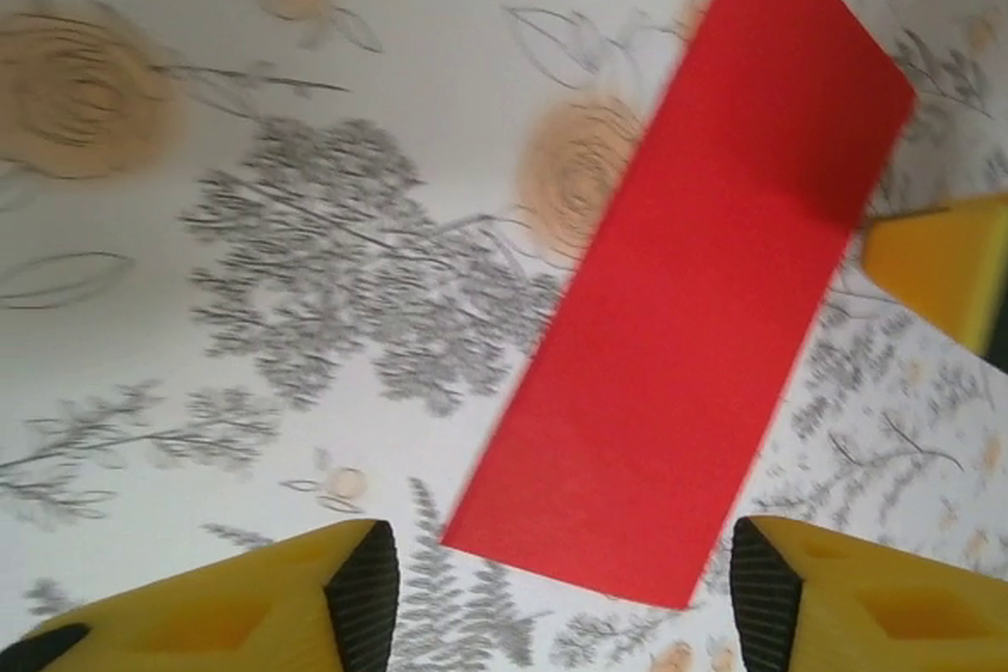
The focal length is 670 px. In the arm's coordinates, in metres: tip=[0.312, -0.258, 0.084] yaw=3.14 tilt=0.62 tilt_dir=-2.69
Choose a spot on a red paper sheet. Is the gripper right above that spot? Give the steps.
Red paper sheet: pixel (604, 485)
Going straight down, the gripper lands at: (396, 408)
Error right in the image ≈ 0.058 m
Error up in the image ≈ -0.035 m
Image right, in the arm's axes = (cos(yaw), sin(yaw)) = (cos(3.14), sin(3.14)) = (-1.000, 0.002)
Image up, in the arm's axes = (-sin(yaw), cos(yaw)) = (-0.002, -1.000)
Move = error right × image right + error up × image up = 0.058 × (-1.000, 0.002) + (-0.035) × (-0.002, -1.000) = (-0.058, 0.035) m
Target = tip + move = (0.312, -0.258) + (-0.058, 0.035) = (0.254, -0.223) m
Distance to move = √((-0.058)² + 0.035²) = 0.068 m
Lined up (within 0.02 m)? 0.068 ≥ 0.02, so no
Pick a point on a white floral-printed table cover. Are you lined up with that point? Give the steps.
White floral-printed table cover: pixel (266, 335)
Going straight down, the gripper lands at: (396, 408)
Error right in the image ≈ -0.026 m
Error up in the image ≈ 0.021 m
Image right, in the arm's axes = (cos(yaw), sin(yaw)) = (cos(3.14), sin(3.14)) = (-1.000, 0.002)
Image up, in the arm's axes = (-sin(yaw), cos(yaw)) = (-0.002, -1.000)
Move = error right × image right + error up × image up = -0.026 × (-1.000, 0.002) + 0.021 × (-0.002, -1.000) = (0.026, -0.021) m
Target = tip + move = (0.312, -0.258) + (0.026, -0.021) = (0.338, -0.279) m
Distance to move = √(0.026² + (-0.021)²) = 0.033 m
Lined up (within 0.02 m)? 0.033 ≥ 0.02, so no
